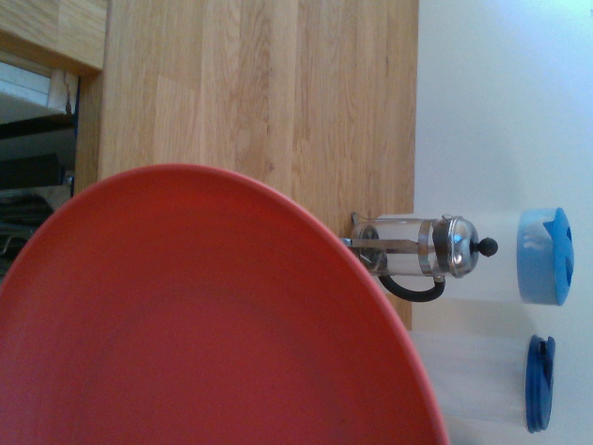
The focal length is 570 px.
From where the picture was taken, the French press at x=420, y=255 is about 66.6cm away.
Measured from the camera, the spot at pixel x=579, y=262 is 82.6cm away.
Looking through the camera, the spot at pixel x=464, y=224 is about 64.8cm away.
As the crow flies, the spot at pixel x=464, y=224 to the French press at x=420, y=255 is 6.1cm.
In camera coordinates, the spot at pixel x=167, y=150 has a depth of 45.9cm.
Measured point to point, the spot at pixel x=517, y=101 and the spot at pixel x=579, y=262 are 26.2cm apart.
From the spot at pixel x=397, y=109 to the spot at pixel x=164, y=31 it is 51.7cm.
